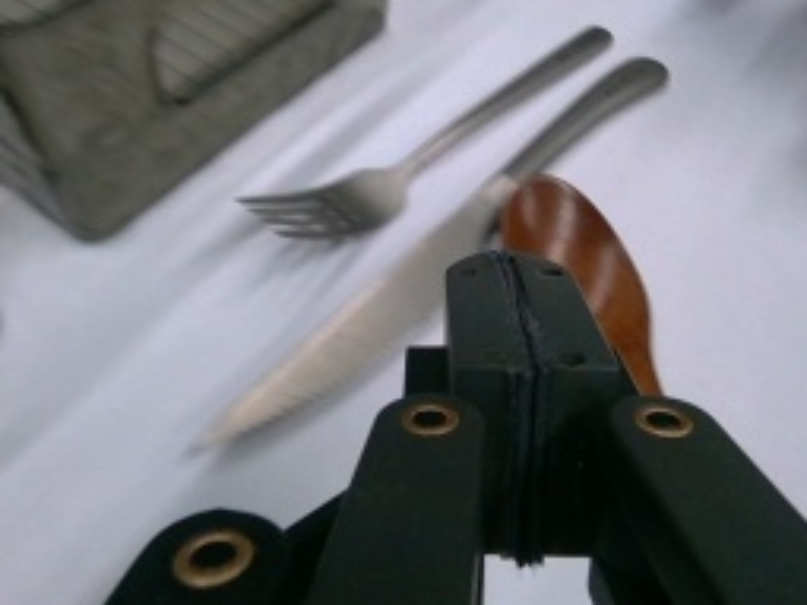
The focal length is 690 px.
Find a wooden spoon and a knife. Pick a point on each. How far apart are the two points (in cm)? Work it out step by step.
Wooden spoon: at (552, 226), depth ~ 21.2 cm
Knife: at (400, 302), depth ~ 20.7 cm
Difference across the image ~ 5.2 cm
Depth difference = 21.2 - 20.7 = 0.5 cm
Total distance = sqrt(difference across the image**2 + depth difference**2) = sqrt(5.2**2 + 0.5**2) = 5.2 cm
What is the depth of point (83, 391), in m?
0.18
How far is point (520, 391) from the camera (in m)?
0.08
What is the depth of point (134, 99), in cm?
18.3
